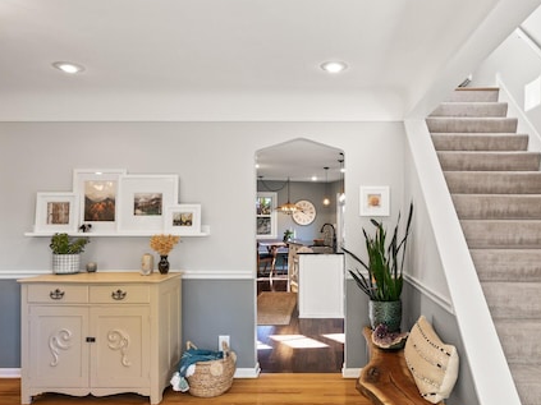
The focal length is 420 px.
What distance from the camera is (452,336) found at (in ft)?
7.46

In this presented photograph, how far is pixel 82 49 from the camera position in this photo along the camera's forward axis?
2690 millimetres

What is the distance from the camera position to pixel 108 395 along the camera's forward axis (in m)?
3.07

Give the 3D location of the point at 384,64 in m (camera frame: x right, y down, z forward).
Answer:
(0.78, -0.95, 3.05)

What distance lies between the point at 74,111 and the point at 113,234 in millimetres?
1122

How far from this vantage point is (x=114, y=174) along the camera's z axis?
3.62 metres

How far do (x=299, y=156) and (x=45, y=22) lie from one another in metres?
5.62

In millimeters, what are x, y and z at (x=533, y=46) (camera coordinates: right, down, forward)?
(1991, -1179, 3420)

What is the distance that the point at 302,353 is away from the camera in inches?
167

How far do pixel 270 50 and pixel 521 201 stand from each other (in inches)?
79.0

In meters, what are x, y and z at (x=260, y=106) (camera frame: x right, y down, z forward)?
(-0.10, -0.82, 3.68)

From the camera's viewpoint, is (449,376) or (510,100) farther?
(510,100)

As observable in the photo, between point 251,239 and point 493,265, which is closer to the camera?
point 493,265

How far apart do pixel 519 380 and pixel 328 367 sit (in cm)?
204

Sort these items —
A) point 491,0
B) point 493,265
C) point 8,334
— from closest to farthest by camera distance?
point 491,0 → point 493,265 → point 8,334

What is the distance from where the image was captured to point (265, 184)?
11562 mm

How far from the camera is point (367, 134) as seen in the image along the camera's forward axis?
3.73m

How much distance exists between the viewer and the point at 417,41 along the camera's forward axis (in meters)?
2.63

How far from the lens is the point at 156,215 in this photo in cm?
361

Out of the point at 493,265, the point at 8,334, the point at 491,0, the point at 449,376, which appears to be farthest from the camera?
the point at 8,334

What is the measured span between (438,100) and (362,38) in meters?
0.70

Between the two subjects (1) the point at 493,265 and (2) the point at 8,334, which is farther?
(2) the point at 8,334

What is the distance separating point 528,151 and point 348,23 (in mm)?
2080
